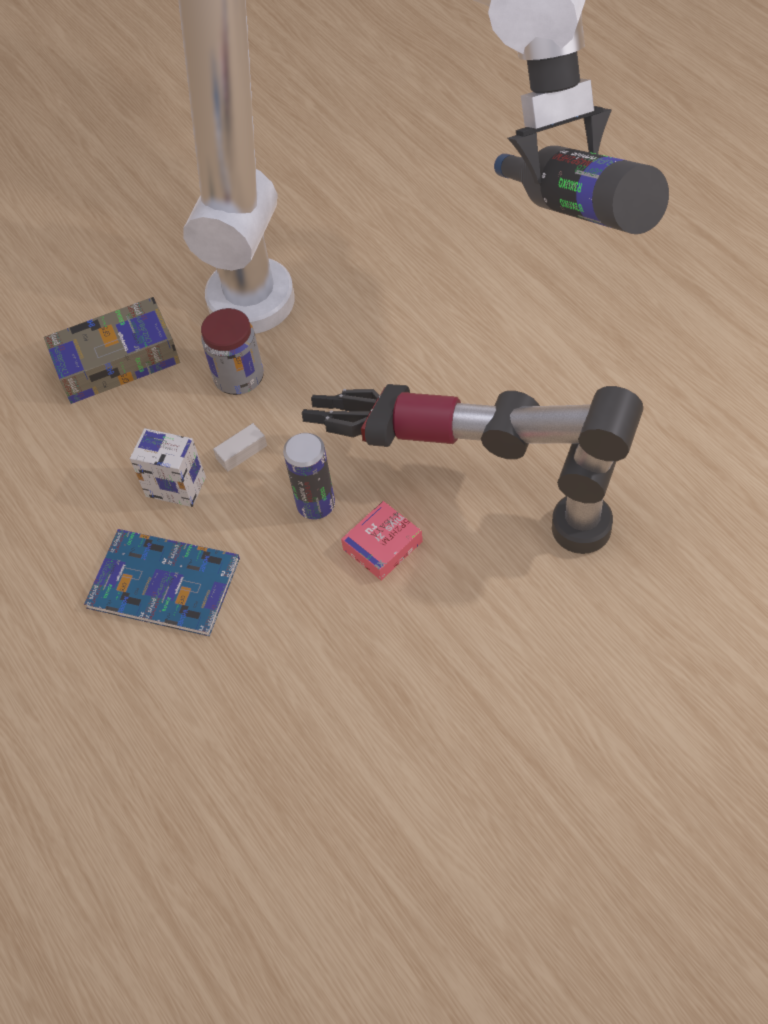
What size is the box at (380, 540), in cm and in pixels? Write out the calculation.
Real span: about 8.5 cm
Opposite edges: (359, 562), (404, 517)
Apparent span = sqrt((404 - 359)^2 + (562 - 517)^2) = 64 px
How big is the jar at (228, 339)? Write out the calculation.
Real span: about 12.5 cm
Opposite edges: (221, 309), (242, 393)
Apparent span = sqrt((242 - 221)^2 + (393 - 309)^2) = 87 px
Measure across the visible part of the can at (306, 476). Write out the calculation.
Real span: about 5.0 cm
Opposite edges: (290, 480), (329, 472)
Apparent span = sqrt((329 - 290)^2 + (480 - 472)^2) = 40 px
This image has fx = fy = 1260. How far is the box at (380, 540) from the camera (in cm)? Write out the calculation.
Distance from the camera = focal length * real span / apparent span = 1260 * 8.5 / 64 = 167.3 cm
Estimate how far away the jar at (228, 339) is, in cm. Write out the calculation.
Distance from the camera = focal length * real span / apparent span = 1260 * 12.5 / 87 = 181.0 cm
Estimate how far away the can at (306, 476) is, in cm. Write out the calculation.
Distance from the camera = focal length * real span / apparent span = 1260 * 5.0 / 40 = 157.5 cm
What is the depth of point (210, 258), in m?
1.763
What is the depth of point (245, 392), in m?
1.809
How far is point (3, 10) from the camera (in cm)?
234.4
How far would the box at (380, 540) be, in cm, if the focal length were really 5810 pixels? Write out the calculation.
Distance from the camera = focal length * real span / apparent span = 5810 * 8.5 / 64 = 771.6 cm
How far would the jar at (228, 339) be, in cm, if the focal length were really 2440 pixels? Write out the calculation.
Distance from the camera = focal length * real span / apparent span = 2440 * 12.5 / 87 = 350.6 cm
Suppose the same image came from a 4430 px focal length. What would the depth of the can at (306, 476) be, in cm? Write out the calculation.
Distance from the camera = focal length * real span / apparent span = 4430 * 5.0 / 40 = 553.8 cm
